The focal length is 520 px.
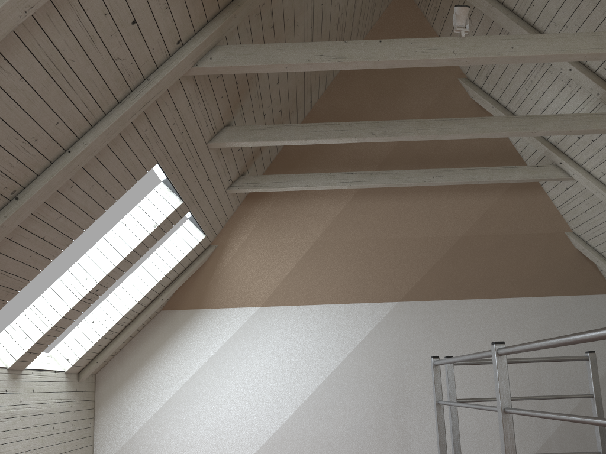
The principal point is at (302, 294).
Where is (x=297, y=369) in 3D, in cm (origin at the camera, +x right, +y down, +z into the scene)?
(-4, 54, 372)

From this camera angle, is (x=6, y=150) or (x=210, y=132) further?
(x=210, y=132)

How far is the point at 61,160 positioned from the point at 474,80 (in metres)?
2.41

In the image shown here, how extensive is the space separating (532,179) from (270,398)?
221 centimetres

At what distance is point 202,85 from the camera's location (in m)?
2.11

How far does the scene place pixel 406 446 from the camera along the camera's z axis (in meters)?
3.62

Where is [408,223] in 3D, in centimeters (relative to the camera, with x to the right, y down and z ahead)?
(71, -48, 353)

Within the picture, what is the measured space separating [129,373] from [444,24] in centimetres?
301

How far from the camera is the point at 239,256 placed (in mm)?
3614

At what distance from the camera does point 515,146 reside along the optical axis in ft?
10.8

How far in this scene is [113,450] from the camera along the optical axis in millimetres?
3625

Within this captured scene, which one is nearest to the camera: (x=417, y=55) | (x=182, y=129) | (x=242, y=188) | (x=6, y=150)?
(x=6, y=150)

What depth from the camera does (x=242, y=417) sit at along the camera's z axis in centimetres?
366

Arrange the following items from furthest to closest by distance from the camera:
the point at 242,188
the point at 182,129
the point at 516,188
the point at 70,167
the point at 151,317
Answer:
the point at 151,317 → the point at 516,188 → the point at 242,188 → the point at 182,129 → the point at 70,167

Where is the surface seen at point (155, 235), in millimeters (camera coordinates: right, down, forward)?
(-793, -317, 2794)

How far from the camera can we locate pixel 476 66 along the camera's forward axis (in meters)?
2.99

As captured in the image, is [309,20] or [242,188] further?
[242,188]

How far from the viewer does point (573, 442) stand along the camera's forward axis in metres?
3.62

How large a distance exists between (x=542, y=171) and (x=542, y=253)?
2.47ft

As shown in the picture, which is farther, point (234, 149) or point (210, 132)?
point (234, 149)

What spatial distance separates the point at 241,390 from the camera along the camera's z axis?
12.1ft

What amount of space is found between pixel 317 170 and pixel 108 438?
2.34 metres

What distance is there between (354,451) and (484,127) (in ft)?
7.41
